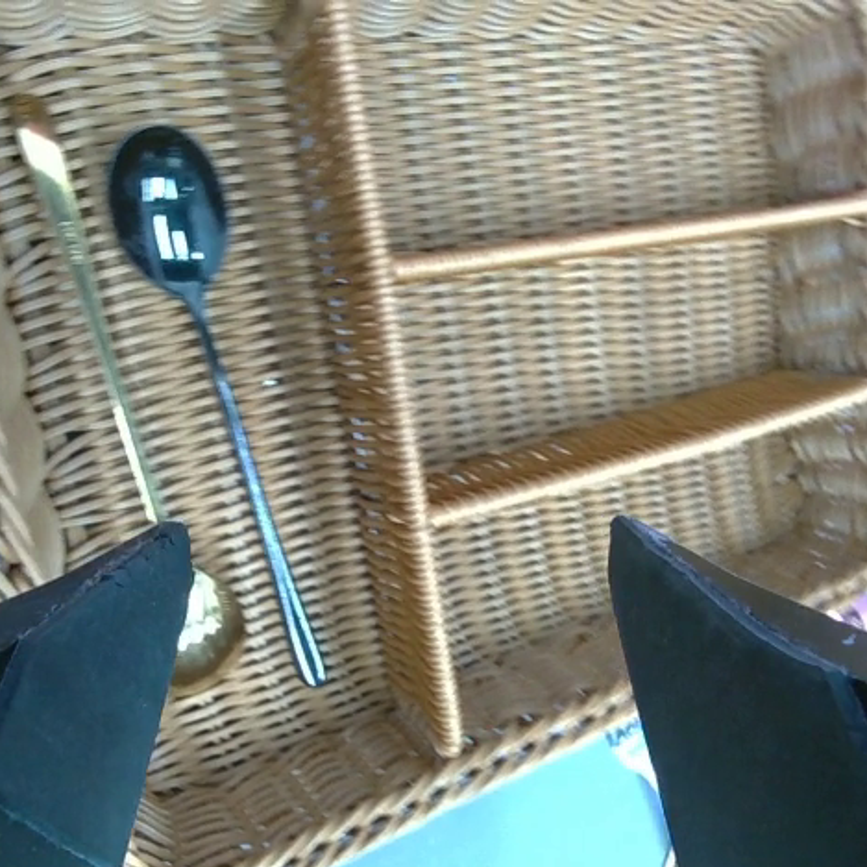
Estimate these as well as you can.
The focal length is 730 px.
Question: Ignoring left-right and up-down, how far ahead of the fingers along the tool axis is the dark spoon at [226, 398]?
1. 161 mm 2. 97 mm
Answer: 2

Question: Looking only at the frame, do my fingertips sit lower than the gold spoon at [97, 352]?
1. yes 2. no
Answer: 1

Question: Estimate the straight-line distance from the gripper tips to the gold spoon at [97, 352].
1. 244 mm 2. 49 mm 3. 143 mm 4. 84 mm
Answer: 3

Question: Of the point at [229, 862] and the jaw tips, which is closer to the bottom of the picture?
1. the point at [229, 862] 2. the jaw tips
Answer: 1

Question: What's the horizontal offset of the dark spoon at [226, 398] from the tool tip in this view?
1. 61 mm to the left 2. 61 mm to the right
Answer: 1

